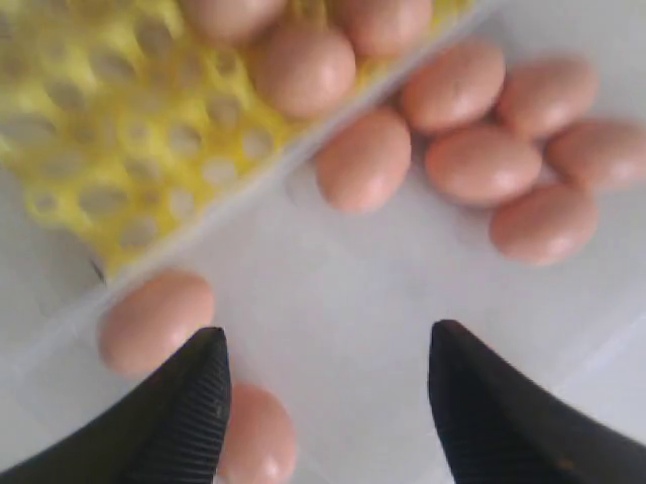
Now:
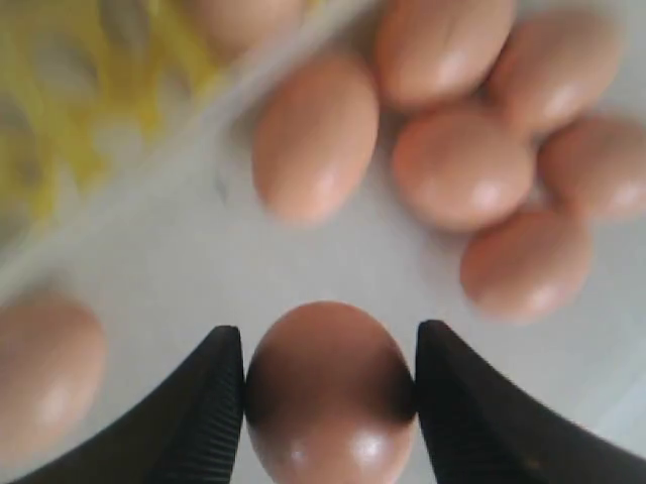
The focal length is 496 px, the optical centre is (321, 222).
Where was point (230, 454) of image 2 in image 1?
on the gripper
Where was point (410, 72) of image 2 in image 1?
[434, 111]
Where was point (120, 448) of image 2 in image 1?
on the gripper
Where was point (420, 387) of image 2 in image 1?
on the gripper
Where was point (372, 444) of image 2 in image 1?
hidden
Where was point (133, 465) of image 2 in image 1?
on the gripper
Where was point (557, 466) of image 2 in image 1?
on the gripper
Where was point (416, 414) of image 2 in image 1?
on the gripper
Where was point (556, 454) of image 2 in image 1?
on the gripper
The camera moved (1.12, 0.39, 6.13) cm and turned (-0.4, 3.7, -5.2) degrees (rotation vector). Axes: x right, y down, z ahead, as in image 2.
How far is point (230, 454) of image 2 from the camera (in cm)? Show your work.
Same point in image 1: it moves with the camera, so can't triangulate
Depth ≈ 10.5 cm
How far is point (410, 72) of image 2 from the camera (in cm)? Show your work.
Same point in image 1: (434, 111)
Lens distortion: small
Corrected for the turn = (434, 111) rotated by (0.4, -3.7, 5.2) degrees = (411, 118)
Shift in y = 118 − 72 = 46 px
Pixels from centre = 118 − 222 = -104 px
Depth = (focal length × move down − pixels from centre × move ahead) / shift = (496 × 0.39 − (-104) × 6.13) / 46 = (193.44 − (-637.52)) / 46 = 830.96 / 46 = 18.1 cm
